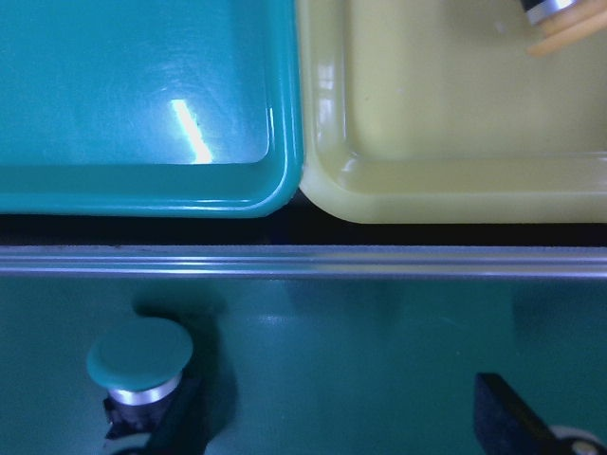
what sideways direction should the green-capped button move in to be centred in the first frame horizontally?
right
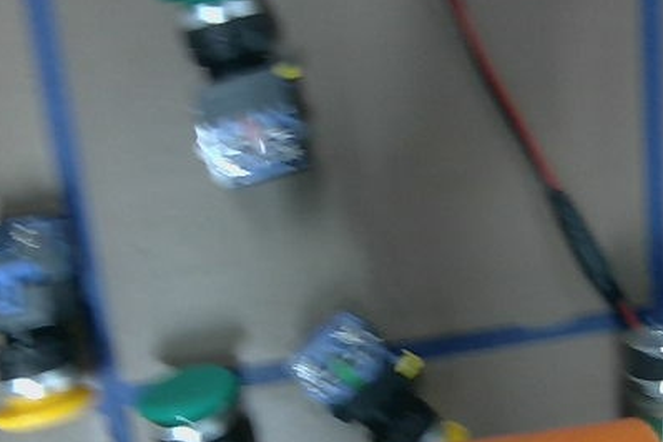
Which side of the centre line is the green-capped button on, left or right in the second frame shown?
left
